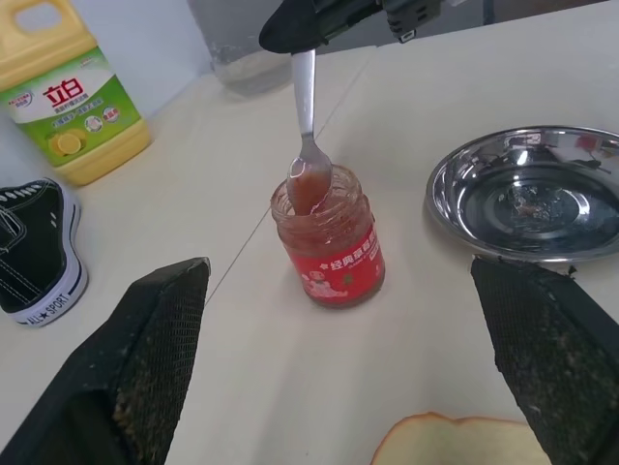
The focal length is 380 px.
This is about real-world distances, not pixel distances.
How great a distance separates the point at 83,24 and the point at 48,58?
0.068 m

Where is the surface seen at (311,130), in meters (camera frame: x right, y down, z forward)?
(0.001, -0.057, 0.207)

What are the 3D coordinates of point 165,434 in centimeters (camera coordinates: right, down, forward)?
(-2.7, 3.7, 7.1)

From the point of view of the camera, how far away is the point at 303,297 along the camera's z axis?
0.275 m

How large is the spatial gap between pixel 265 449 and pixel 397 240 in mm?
166

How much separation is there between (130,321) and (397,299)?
206mm

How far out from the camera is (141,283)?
0.079m

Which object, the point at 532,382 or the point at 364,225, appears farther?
the point at 364,225

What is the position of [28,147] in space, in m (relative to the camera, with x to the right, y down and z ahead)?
(-0.413, -0.129, 0.553)

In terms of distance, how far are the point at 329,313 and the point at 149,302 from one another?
7.75 inches

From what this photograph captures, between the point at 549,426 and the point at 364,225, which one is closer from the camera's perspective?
the point at 549,426

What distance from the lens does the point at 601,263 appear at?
223 mm

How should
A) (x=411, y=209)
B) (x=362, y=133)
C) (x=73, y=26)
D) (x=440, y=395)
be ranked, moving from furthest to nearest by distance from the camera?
(x=73, y=26) → (x=362, y=133) → (x=411, y=209) → (x=440, y=395)

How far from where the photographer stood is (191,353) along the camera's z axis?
0.085 metres

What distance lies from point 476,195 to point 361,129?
7.40 inches

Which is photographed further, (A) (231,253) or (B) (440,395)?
(A) (231,253)

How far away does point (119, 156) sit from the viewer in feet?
1.888

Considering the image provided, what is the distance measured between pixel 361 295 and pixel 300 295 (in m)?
0.051

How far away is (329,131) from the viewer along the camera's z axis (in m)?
0.455

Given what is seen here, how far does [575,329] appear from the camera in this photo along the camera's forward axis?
6.2 cm

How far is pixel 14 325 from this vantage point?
35.9 centimetres

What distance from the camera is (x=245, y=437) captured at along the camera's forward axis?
0.213 metres

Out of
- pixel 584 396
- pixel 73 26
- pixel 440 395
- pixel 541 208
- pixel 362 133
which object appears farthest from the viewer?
pixel 73 26
